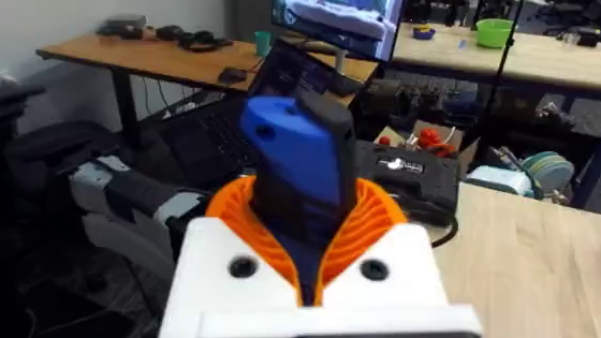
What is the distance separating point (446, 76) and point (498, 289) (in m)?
1.49

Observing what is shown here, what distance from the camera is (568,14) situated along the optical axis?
472.6cm

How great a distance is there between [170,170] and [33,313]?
3.246 feet

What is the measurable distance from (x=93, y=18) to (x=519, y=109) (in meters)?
2.42

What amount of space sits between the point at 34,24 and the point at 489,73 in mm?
2117

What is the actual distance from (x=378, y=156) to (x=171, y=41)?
147.0cm

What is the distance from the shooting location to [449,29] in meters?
2.46

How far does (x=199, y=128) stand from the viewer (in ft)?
3.31

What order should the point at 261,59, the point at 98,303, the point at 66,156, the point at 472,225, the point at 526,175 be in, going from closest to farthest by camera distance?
1. the point at 472,225
2. the point at 526,175
3. the point at 66,156
4. the point at 98,303
5. the point at 261,59

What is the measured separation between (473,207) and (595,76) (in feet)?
4.88

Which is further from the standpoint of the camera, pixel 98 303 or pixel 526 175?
pixel 98 303

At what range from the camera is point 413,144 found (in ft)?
3.80

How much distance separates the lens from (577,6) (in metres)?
4.69

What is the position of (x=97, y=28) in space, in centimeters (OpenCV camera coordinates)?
(-109.6, -75.9, 208.3)

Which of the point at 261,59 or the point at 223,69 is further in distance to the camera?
the point at 261,59

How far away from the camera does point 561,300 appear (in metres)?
0.60

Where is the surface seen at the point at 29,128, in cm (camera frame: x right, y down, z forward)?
(-132.2, -19.9, 189.2)

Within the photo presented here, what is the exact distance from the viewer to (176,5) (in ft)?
8.43

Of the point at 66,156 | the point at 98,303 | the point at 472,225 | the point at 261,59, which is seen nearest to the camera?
the point at 472,225

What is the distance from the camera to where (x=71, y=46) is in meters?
1.77

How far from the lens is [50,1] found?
182.6cm

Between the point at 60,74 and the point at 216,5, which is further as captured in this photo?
the point at 216,5

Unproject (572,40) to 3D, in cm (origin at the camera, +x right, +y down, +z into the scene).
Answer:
(156.9, -74.5, 226.3)
